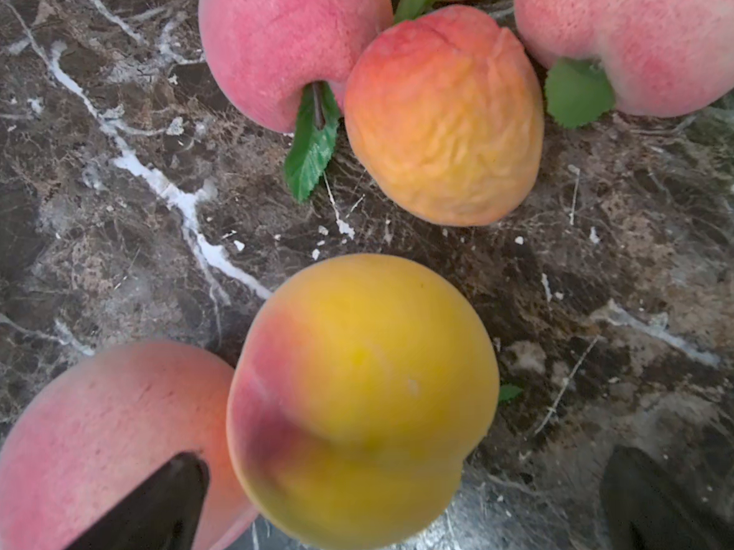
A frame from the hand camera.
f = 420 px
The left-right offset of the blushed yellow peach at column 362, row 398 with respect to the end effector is 1 centimeter left.
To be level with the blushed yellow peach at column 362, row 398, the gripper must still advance 1 centimeter.
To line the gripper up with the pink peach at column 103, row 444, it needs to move 8 centimeters left.
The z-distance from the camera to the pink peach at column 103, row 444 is 11 centimeters.
